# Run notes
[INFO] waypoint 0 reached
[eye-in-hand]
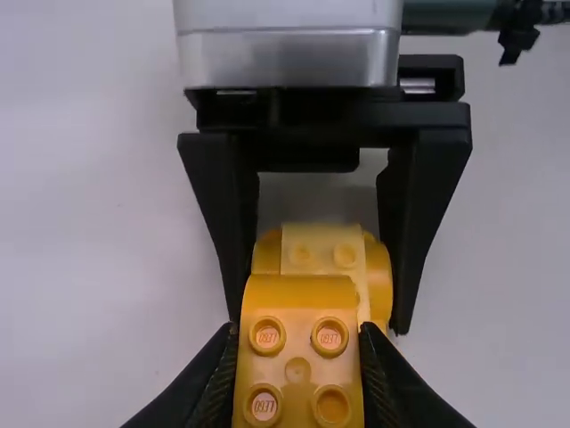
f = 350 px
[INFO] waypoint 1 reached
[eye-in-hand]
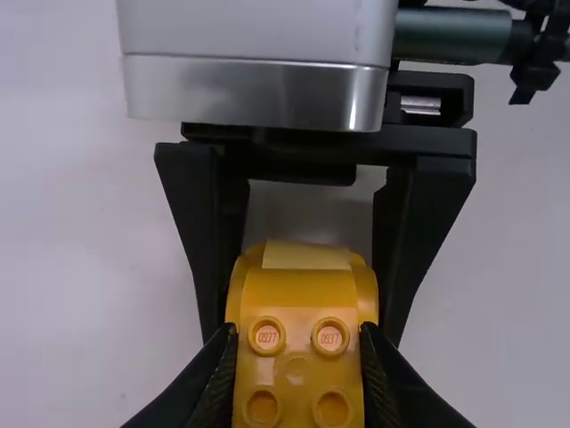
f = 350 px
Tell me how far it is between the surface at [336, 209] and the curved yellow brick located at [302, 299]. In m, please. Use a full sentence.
Measured in 3D, the distance from the surface at [336, 209] to the curved yellow brick located at [302, 299] is 0.091 m.
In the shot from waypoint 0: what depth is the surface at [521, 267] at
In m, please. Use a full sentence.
The camera depth at the surface at [521, 267] is 0.169 m.
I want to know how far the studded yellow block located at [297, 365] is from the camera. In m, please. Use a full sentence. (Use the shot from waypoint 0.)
The camera sees the studded yellow block located at [297, 365] at a depth of 0.086 m.
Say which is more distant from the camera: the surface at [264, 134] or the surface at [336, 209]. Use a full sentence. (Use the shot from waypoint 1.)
Of the pair the surface at [264, 134] and the surface at [336, 209], the one farther out is the surface at [336, 209].
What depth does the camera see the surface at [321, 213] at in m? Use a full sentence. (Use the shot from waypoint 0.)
The image puts the surface at [321, 213] at a depth of 0.185 m.
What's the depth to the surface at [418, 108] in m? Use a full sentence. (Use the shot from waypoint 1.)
The surface at [418, 108] sits 0.107 m from the camera.
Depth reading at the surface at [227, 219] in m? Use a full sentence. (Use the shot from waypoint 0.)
The depth of the surface at [227, 219] is 0.124 m.
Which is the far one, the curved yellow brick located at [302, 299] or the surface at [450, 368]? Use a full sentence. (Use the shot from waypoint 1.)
Checking the curved yellow brick located at [302, 299] against the surface at [450, 368], the farther from the camera turns out to be the surface at [450, 368].
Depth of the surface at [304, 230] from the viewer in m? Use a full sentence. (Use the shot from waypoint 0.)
The range from the camera to the surface at [304, 230] is 0.131 m.
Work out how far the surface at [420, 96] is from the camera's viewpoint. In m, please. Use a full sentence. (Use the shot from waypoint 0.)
The camera is separated from the surface at [420, 96] by 0.120 m.
